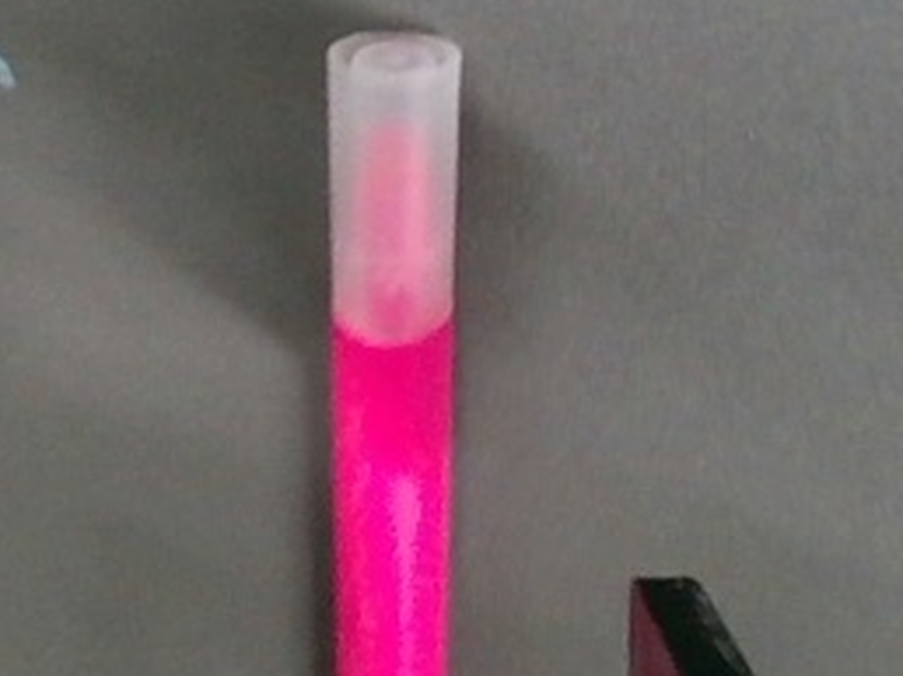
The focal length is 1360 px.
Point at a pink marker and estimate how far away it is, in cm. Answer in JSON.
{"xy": [397, 82], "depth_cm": 16.0}
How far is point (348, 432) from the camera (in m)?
0.182
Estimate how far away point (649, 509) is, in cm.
19.3
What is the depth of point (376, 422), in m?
0.178
